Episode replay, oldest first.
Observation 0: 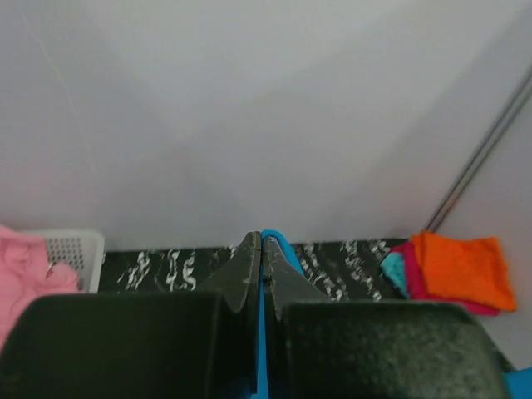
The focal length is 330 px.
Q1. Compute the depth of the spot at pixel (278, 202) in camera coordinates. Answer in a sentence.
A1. The range from the camera to the spot at pixel (278, 202) is 82.4 cm.

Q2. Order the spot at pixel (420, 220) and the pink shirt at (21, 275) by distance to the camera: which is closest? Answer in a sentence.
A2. Looking at the spot at pixel (420, 220) and the pink shirt at (21, 275), the camera sits closer to the pink shirt at (21, 275).

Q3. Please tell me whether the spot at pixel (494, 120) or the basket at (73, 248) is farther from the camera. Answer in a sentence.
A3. Of the pair the spot at pixel (494, 120) and the basket at (73, 248), the one farther out is the spot at pixel (494, 120).

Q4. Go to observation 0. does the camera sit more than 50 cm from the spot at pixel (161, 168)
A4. yep

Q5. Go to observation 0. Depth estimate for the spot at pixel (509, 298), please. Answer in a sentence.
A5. From the lens, the spot at pixel (509, 298) is about 80.5 cm away.

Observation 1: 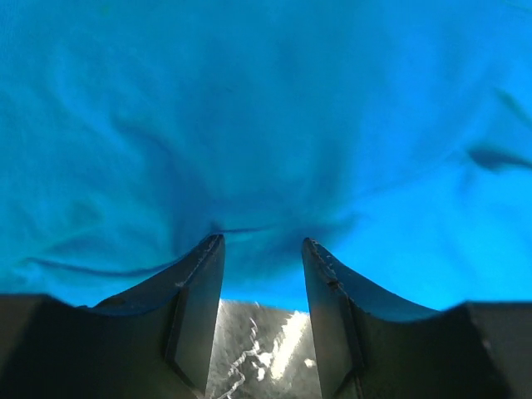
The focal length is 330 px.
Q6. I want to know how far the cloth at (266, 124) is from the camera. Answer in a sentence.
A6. Measured from the camera, the cloth at (266, 124) is 12.9 cm away.

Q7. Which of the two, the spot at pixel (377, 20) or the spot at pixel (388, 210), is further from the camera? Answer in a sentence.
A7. Of the spot at pixel (377, 20) and the spot at pixel (388, 210), the one sitting further away is the spot at pixel (388, 210).

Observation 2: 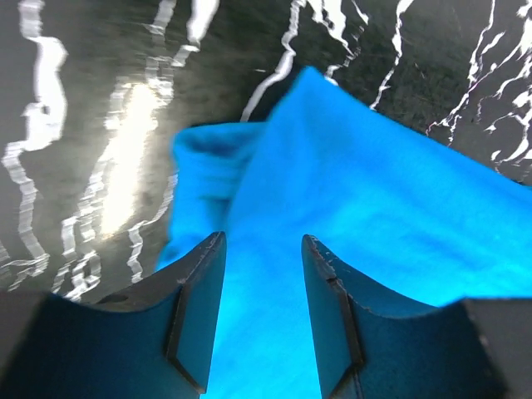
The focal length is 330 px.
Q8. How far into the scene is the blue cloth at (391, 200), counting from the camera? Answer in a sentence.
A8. The blue cloth at (391, 200) appears at a camera distance of 16.0 cm.

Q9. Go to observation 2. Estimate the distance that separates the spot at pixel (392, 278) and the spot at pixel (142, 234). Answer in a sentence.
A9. Going straight from the spot at pixel (392, 278) to the spot at pixel (142, 234) covers 13.7 cm.

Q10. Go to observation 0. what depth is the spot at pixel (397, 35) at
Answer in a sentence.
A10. The spot at pixel (397, 35) appears at a camera distance of 61.8 cm.

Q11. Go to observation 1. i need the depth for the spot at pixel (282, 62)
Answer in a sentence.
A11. The distance between the lens and the spot at pixel (282, 62) is 11.9 cm.

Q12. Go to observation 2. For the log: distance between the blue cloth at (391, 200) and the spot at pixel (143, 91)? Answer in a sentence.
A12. The distance of the blue cloth at (391, 200) from the spot at pixel (143, 91) is about 13.0 cm.

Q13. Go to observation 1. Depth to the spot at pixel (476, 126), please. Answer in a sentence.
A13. Judging by eye, the spot at pixel (476, 126) is 13.3 cm from the camera.

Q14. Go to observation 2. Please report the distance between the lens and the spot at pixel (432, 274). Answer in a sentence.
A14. The spot at pixel (432, 274) appears at a camera distance of 17.3 cm.

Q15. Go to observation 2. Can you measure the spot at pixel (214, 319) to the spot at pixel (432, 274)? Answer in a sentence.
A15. distance from the spot at pixel (214, 319) to the spot at pixel (432, 274) is roughly 11.8 cm

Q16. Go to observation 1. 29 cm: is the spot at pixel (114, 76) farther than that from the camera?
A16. nope

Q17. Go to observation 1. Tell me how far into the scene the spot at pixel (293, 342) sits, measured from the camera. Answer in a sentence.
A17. Along the camera's viewing axis, the spot at pixel (293, 342) is 19.9 cm out.

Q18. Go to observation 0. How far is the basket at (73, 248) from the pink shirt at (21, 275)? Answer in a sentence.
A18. The Euclidean distance from the basket at (73, 248) to the pink shirt at (21, 275) measures 10.1 cm.

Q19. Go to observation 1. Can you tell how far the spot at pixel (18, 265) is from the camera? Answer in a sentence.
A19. From where the picture was taken, the spot at pixel (18, 265) is about 15.0 cm away.

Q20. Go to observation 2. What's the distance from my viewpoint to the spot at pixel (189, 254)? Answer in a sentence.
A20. In camera coordinates, the spot at pixel (189, 254) has a depth of 11.3 cm.

